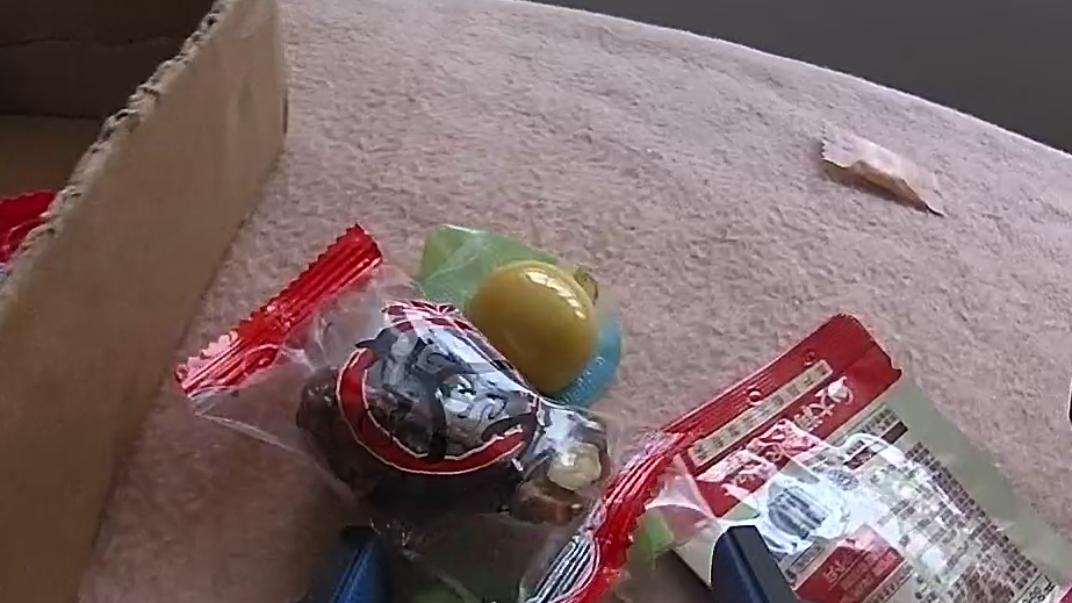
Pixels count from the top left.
1. the red-edged snack pouch at (354, 373), width
No need to be exact. Reply in plain English.
The true width of the red-edged snack pouch at (354, 373) is 3cm.
2. Depth-wise, which is further back, the red-edged snack pouch at (354, 373) or the cardboard box at (115, 48)? Reply in plain English.
Depth comparison of the red-edged snack pouch at (354, 373) and the cardboard box at (115, 48): the farther is the cardboard box.
